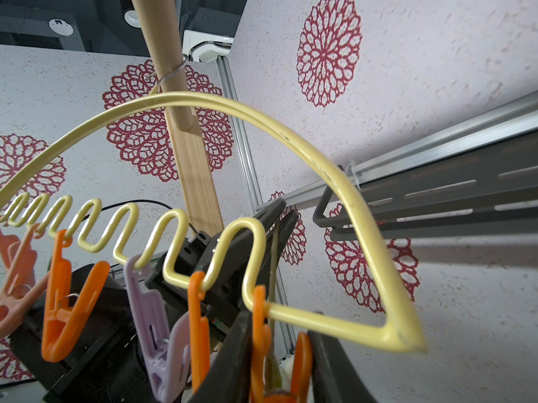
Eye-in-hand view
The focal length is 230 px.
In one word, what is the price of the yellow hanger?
Unknown; the photo can't show its price.
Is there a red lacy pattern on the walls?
Yes, red lacy medallions.
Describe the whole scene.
A yellow plastic hanger with a wavy lower bar is seen up close, with colored clothespins near it. Behind it are a wooden pole, dark equipment and a gray metal bracket. The pale walls are decorated with red, lace-like round patterns.
